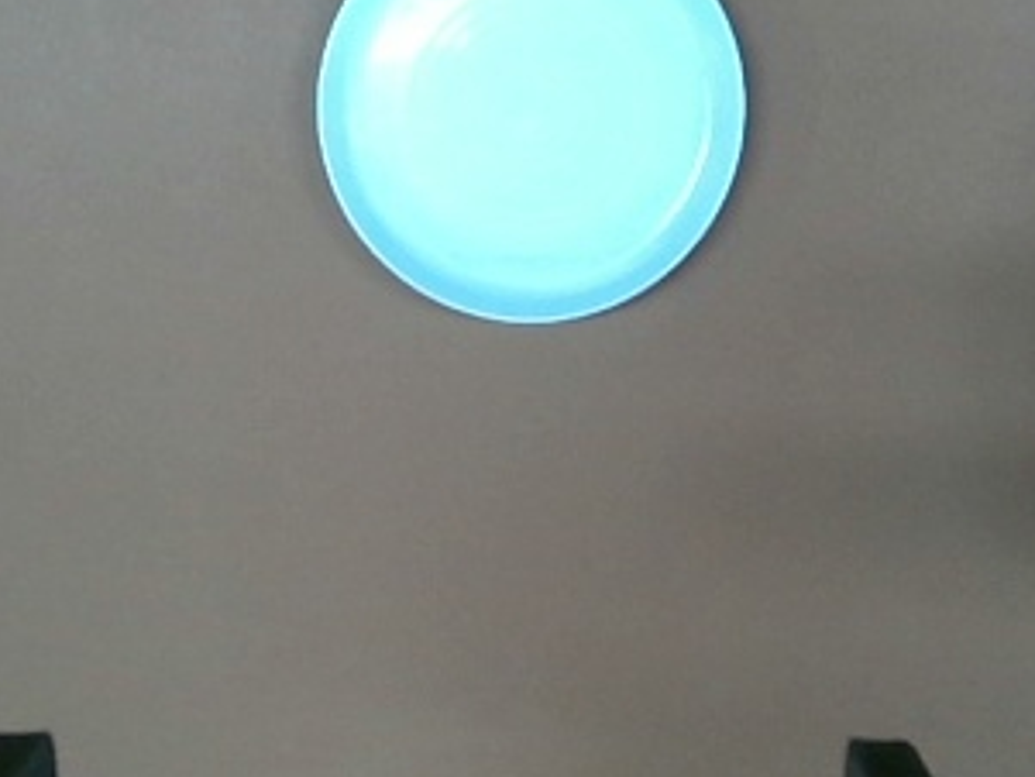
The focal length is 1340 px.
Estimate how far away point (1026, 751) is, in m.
0.627
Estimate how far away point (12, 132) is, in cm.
60.9
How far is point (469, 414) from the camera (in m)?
0.617
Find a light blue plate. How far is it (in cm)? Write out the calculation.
Location: (534, 73)
Edges: (318, 106), (744, 106)
Apparent size = 744 - 318 = 426 px
True size ≈ 18.5 cm
Distance = focal length * true size / apparent size = 1340 * 18.5 / 426 = 58.2 cm
